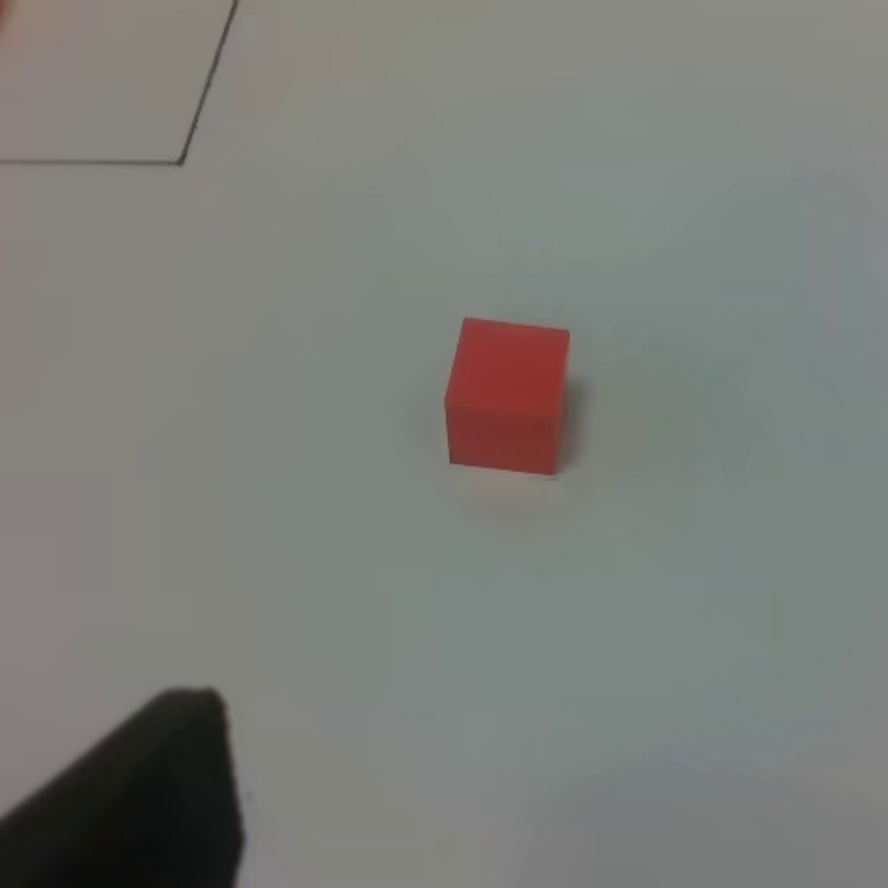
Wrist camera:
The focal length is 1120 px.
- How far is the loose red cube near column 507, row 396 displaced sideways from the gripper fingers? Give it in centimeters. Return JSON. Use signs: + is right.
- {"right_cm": -1.1}
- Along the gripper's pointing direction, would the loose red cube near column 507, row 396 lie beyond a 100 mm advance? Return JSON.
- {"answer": true}
